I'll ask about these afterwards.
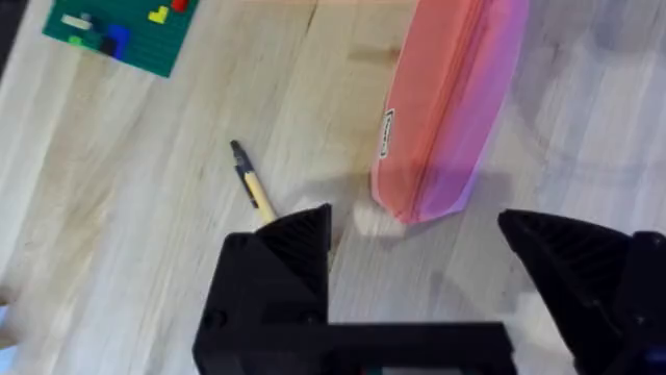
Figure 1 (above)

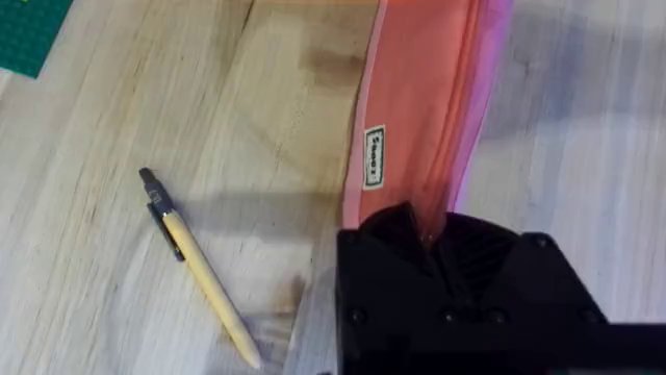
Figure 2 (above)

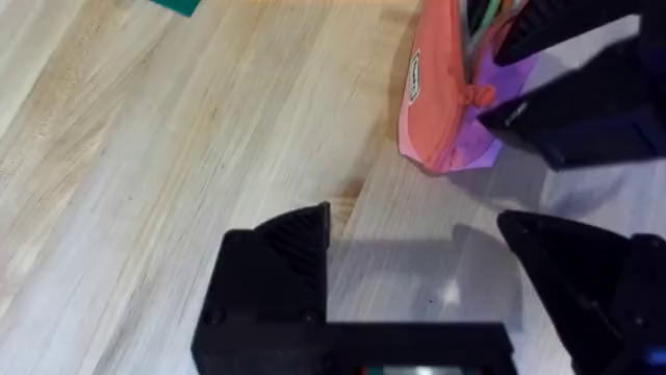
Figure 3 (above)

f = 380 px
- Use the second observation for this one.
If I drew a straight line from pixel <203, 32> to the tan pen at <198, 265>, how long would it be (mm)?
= 163
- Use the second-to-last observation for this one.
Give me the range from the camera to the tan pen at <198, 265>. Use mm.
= 244
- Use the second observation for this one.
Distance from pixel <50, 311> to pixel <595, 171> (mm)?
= 387
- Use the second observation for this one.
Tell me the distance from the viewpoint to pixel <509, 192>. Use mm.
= 274
